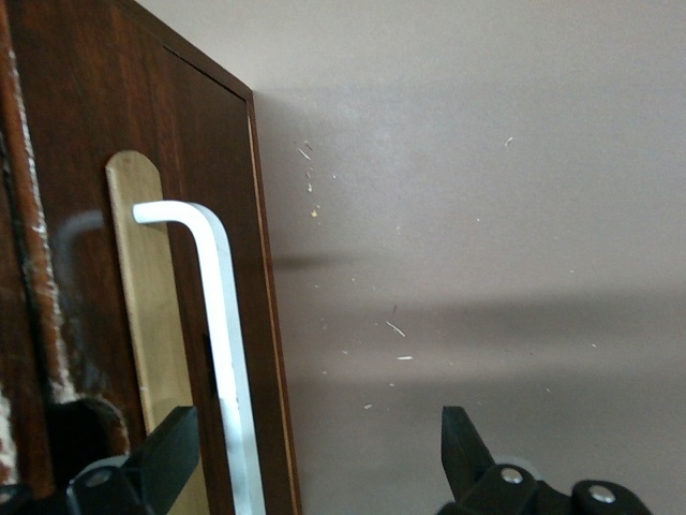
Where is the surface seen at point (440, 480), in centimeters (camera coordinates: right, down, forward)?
(7.1, 16.5, 31.2)

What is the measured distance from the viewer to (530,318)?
287 mm

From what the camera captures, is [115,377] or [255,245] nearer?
[115,377]

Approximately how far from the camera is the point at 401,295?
30.1 centimetres

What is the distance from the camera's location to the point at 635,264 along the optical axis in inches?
10.69

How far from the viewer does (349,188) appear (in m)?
0.299

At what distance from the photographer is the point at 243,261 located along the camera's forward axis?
0.886 feet

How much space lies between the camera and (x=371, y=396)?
31.4 centimetres

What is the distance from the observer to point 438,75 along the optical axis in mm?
280

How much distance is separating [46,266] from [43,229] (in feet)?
0.036

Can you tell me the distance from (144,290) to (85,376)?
0.038 m

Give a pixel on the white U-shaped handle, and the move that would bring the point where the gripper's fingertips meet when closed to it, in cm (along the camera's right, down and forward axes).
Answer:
(220, 322), offset (-3.6, -4.0, -1.2)

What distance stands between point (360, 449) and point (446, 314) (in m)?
0.125

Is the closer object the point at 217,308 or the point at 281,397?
the point at 217,308

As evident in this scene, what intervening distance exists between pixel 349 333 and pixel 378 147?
0.137 meters

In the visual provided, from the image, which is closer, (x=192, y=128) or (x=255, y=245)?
(x=192, y=128)

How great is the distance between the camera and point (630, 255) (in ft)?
0.890

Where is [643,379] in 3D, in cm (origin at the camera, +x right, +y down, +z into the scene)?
(20.1, 7.9, 27.9)
